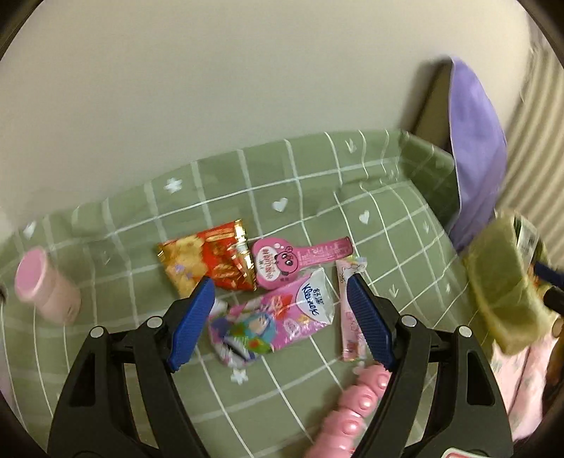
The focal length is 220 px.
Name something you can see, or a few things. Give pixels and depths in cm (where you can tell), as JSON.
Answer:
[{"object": "pink Kleenex tissue pack", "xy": [275, 324], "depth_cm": 16.8}, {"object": "green checked bedcover", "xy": [317, 197], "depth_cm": 22.6}, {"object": "pink cup", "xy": [46, 292]}, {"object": "red snack wrapper", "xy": [208, 261], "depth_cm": 18.6}, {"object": "pink stick sachet", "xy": [348, 317]}, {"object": "pink round-headed wrapper", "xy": [282, 264], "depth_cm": 20.4}]

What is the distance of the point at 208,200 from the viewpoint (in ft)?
0.67

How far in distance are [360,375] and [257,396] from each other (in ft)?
0.31

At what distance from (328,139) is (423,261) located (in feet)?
0.65

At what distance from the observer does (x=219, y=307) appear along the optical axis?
0.17 meters

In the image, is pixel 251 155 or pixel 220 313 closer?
pixel 220 313

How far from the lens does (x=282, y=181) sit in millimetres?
212

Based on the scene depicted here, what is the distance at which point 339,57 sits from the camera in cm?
16.9

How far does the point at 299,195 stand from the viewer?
0.714ft

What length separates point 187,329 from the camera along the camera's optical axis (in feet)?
0.25

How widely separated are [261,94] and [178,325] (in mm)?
191

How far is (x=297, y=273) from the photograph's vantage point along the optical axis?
0.664 feet

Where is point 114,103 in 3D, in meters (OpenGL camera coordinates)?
(-0.129, 0.096, -0.112)

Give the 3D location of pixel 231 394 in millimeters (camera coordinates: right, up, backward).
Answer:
(-38, -134, -131)

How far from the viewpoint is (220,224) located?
0.21 metres

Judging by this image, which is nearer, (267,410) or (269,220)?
(267,410)

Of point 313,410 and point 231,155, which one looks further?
point 231,155

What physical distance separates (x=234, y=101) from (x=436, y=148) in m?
0.29
